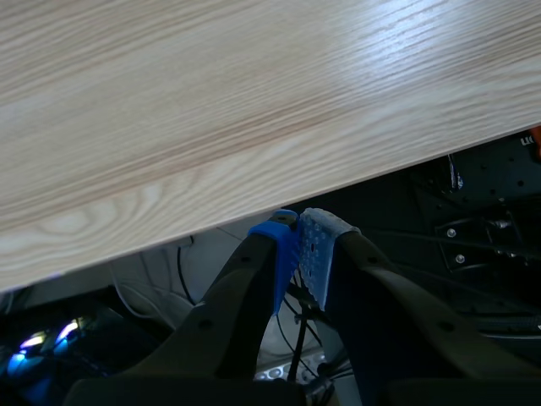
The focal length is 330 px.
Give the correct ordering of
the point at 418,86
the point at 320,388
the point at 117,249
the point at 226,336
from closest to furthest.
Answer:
the point at 226,336, the point at 418,86, the point at 117,249, the point at 320,388

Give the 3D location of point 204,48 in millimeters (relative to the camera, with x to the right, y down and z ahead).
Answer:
(-41, -97, 199)

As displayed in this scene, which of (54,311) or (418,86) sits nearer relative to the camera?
(418,86)

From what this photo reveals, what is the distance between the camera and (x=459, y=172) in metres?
0.368

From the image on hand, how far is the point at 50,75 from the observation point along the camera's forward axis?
0.215 metres

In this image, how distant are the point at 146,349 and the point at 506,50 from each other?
88.5 cm

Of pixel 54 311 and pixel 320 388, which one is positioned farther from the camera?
pixel 54 311

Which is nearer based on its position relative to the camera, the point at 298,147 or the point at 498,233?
the point at 298,147

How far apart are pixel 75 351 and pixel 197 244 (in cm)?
40.7

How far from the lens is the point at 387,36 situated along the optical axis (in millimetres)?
181

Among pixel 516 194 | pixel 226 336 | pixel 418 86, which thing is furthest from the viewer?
pixel 516 194

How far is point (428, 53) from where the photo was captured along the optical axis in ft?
0.582

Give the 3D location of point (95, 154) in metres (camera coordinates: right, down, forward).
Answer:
(-0.111, -0.035, 0.206)

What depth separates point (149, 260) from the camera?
921 mm

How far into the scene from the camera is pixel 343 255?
98 mm

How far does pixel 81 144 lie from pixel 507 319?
0.389 meters

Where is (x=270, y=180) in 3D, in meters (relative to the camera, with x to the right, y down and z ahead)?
(-0.002, -0.017, 0.187)

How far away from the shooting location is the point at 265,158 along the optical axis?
18.9cm

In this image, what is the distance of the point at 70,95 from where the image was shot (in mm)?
212

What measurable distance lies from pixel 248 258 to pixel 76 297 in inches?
36.62

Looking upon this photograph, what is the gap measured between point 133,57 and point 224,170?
9.5 cm

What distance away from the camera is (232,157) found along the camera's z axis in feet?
0.629

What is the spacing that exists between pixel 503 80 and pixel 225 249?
2.579ft
